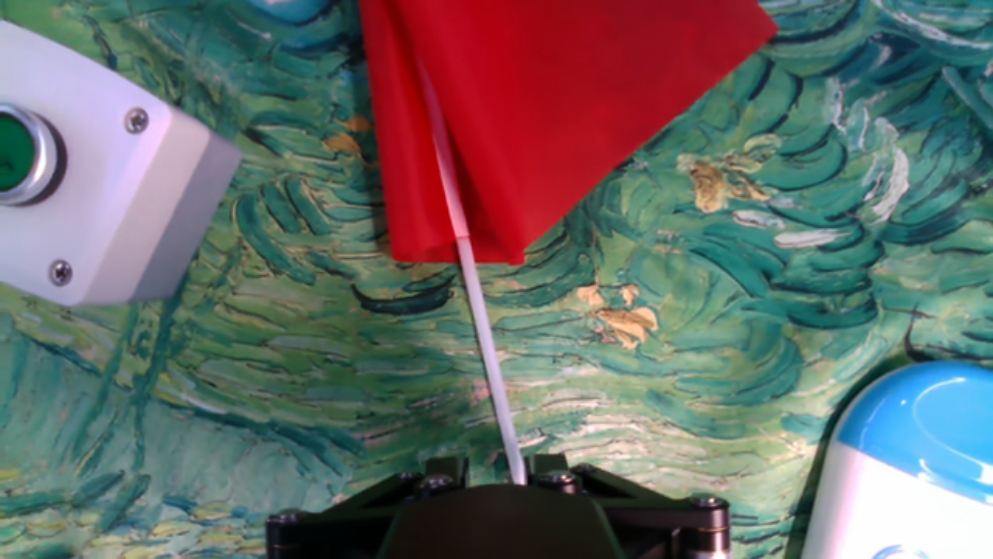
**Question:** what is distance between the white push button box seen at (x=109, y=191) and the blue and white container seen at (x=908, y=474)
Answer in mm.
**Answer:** 313 mm

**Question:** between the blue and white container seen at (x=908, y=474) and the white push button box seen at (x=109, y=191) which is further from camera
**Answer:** The blue and white container

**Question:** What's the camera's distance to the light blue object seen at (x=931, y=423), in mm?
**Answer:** 288 mm

